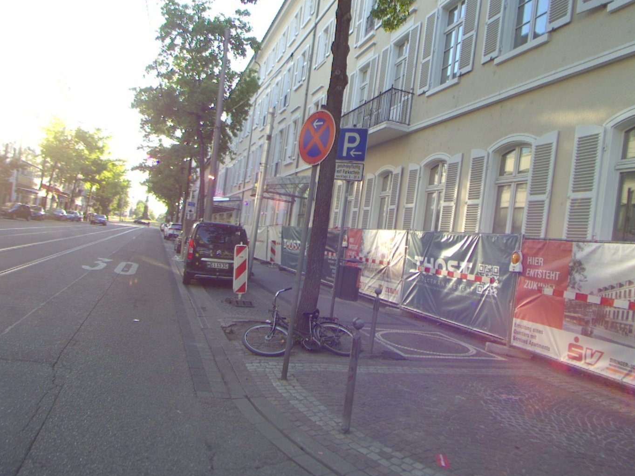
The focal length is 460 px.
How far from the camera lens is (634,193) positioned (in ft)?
24.1

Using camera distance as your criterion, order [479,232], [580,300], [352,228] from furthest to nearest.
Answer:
[352,228] > [479,232] > [580,300]

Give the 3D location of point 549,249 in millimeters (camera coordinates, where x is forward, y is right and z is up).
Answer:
(7403, 3697, -175)

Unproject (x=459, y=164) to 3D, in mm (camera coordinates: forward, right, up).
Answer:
(10735, 3293, 1637)

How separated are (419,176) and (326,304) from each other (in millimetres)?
4113

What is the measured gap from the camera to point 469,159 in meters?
10.5

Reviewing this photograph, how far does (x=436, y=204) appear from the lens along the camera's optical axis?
11.8m

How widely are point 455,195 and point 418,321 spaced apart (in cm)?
296

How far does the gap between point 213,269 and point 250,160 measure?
1006 inches

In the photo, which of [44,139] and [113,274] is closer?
[113,274]

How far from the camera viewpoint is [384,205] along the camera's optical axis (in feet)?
48.4

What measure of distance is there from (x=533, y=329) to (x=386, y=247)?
5.00 m

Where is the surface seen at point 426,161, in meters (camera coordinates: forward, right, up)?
(12.17, 2.88, 1.94)

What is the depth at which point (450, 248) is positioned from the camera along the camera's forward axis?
965cm

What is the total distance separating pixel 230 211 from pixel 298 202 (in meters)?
19.2

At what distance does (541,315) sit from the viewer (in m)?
7.36

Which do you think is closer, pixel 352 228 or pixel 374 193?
pixel 374 193

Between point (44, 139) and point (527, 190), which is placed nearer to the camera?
point (527, 190)

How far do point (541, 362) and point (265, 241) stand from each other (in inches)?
717

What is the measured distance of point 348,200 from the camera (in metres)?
17.3

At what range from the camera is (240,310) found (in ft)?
32.2

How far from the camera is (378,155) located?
48.8 feet

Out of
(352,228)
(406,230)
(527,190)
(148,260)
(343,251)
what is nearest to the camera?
(527,190)
